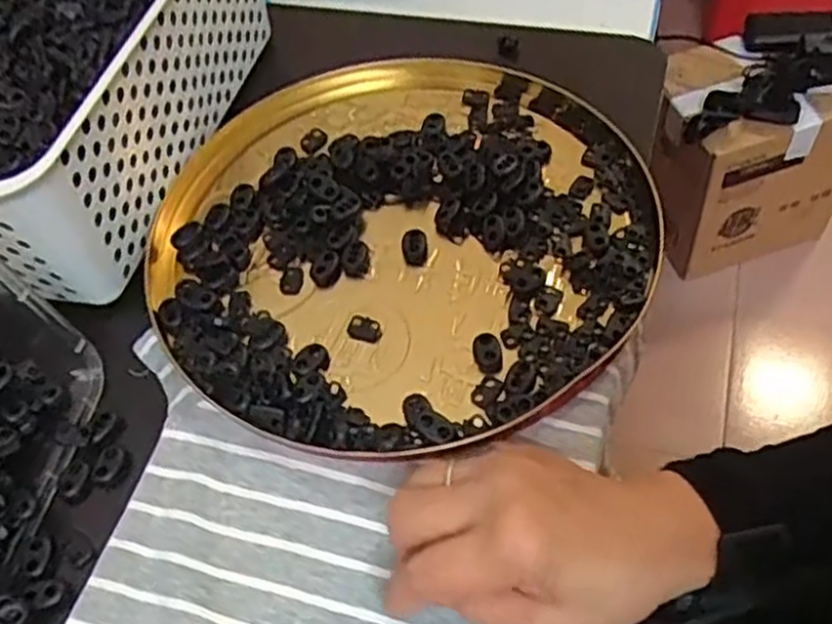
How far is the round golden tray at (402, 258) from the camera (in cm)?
46.2
